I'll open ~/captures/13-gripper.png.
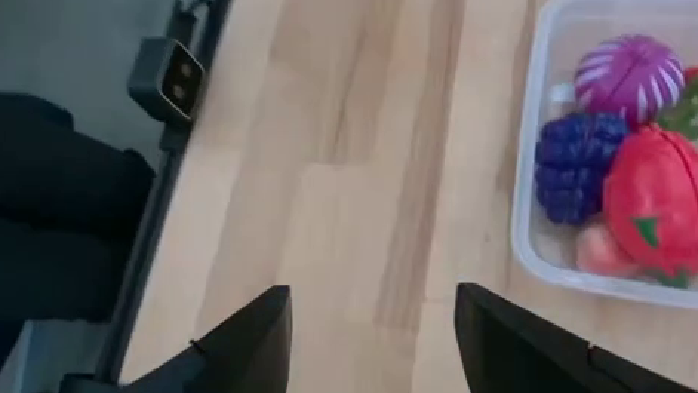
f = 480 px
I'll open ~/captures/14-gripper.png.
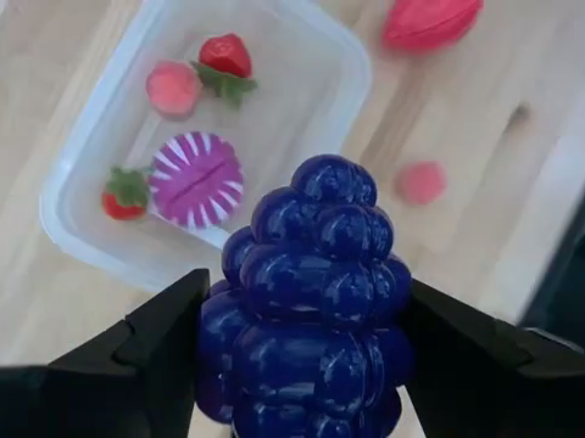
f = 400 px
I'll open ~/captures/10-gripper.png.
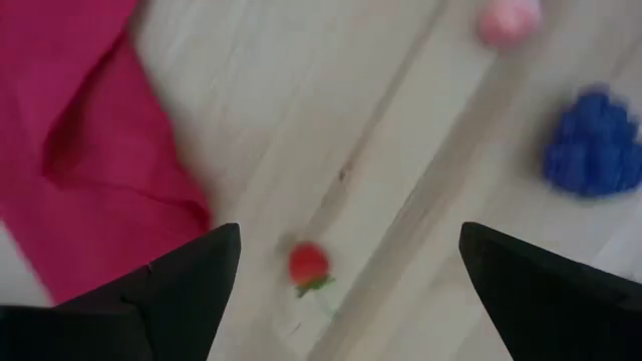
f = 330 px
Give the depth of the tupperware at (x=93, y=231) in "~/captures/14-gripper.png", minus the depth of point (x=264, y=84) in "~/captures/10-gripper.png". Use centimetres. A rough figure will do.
4
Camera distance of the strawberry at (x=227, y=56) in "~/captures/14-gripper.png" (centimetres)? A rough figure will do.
22
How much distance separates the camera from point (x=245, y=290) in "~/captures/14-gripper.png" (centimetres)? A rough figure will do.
8
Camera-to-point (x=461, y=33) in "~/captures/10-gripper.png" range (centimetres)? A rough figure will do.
19
